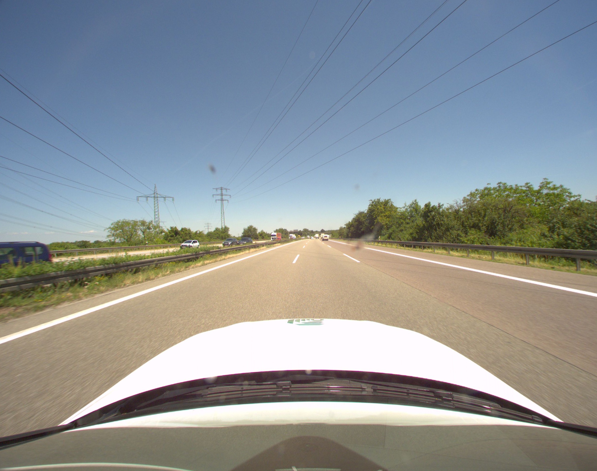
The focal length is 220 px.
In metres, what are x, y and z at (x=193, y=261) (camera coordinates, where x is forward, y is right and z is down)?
(13.03, -6.37, 1.60)

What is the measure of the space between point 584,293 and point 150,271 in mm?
13725

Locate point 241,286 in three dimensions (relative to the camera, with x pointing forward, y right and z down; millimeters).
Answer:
(6853, -1864, 1582)

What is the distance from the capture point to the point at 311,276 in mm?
8437

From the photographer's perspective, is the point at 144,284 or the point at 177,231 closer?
the point at 144,284

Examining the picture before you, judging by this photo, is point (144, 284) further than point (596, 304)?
Yes

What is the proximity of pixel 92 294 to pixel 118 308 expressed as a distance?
2.54m

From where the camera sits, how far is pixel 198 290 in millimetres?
6423

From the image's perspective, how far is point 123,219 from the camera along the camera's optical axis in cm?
5601

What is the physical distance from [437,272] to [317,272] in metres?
4.57

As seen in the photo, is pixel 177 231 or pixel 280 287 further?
pixel 177 231

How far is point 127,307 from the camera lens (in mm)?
4990

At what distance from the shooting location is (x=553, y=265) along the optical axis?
1040 centimetres

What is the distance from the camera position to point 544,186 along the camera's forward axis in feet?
100

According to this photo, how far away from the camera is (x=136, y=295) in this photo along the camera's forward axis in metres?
6.09

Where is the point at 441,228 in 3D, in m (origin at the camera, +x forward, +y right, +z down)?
(24.02, 14.88, -0.66)

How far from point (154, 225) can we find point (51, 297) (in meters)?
64.9

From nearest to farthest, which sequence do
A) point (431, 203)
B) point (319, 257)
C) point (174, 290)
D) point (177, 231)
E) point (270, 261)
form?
point (174, 290) → point (270, 261) → point (319, 257) → point (431, 203) → point (177, 231)

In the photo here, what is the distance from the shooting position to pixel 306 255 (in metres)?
17.6

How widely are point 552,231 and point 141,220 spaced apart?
71.6 m

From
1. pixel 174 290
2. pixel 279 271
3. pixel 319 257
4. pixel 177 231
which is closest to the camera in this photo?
pixel 174 290

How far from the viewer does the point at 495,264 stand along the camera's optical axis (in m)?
10.3

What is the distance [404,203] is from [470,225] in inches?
664
